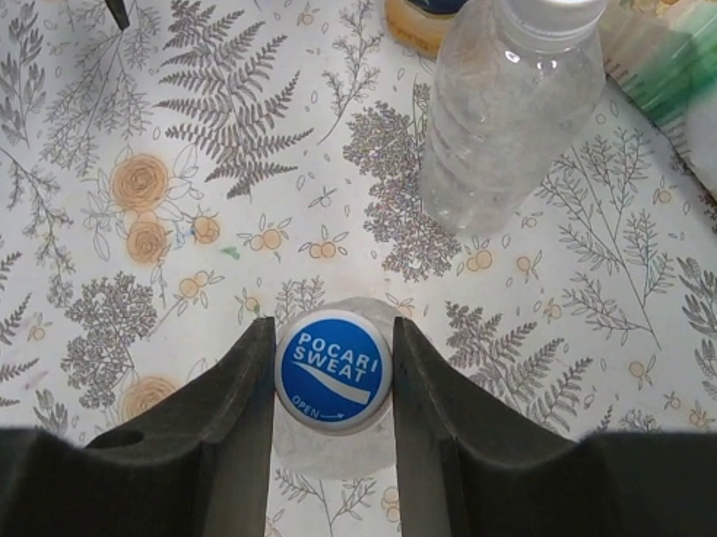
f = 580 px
Is the blue cap near (x=330, y=368) more than 12 inches from where the picture was taken? (yes/no)
Answer: no
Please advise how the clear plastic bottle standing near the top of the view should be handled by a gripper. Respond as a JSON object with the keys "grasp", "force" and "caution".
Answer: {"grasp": "close the fingers on opposite sides of the cap or neck", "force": "gentle to moderate", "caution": "avoid squeezing the thin plastic body, which may deform, and avoid tipping the bottle"}
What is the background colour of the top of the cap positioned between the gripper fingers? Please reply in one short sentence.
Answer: The top of the cap is blue.
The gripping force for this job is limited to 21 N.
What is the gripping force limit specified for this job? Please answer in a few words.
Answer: 21 N
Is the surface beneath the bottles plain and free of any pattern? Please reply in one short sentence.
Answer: No, the surface is covered with a pattern of plants.
